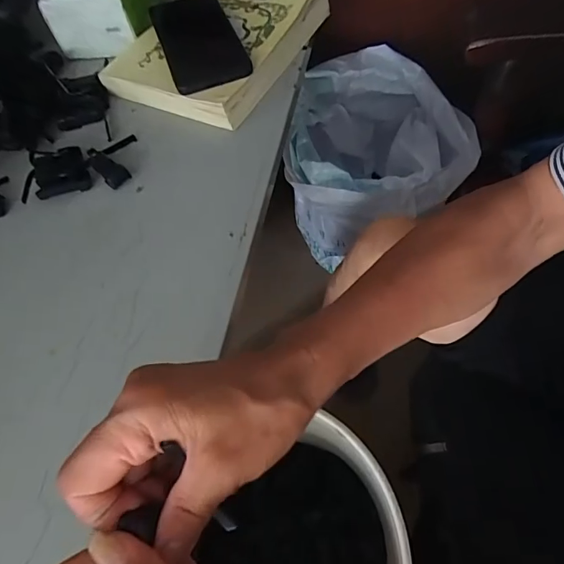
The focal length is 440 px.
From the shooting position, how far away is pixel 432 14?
2.149 feet

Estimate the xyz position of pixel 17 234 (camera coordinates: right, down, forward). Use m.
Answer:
(-0.230, -0.043, 0.395)

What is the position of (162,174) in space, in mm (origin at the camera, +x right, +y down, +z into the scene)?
(-112, -102, 413)

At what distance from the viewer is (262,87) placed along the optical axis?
43.8cm

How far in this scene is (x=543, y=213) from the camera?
0.896 feet

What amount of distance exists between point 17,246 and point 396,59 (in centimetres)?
62.0

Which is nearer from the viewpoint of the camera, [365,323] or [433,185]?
[365,323]

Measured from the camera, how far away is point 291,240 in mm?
974

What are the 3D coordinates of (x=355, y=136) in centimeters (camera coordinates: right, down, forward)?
(14.7, -28.9, 83.6)

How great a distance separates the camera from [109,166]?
40.9 centimetres

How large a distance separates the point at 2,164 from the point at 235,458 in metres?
0.41

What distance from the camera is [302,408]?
20.4 cm

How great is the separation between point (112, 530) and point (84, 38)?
51.4 centimetres

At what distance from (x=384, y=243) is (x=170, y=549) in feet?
0.82

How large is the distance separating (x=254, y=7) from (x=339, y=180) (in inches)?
10.25

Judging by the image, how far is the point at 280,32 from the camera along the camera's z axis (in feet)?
1.50

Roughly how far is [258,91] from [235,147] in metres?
0.07

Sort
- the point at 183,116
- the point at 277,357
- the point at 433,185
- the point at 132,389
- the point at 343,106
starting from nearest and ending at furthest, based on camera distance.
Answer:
the point at 132,389 < the point at 277,357 < the point at 183,116 < the point at 433,185 < the point at 343,106

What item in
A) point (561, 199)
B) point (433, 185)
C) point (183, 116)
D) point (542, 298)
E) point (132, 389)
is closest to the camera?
point (132, 389)

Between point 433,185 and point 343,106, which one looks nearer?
point 433,185

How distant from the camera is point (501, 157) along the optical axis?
741 millimetres

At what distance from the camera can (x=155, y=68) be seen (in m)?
0.45

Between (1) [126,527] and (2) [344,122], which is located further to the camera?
(2) [344,122]
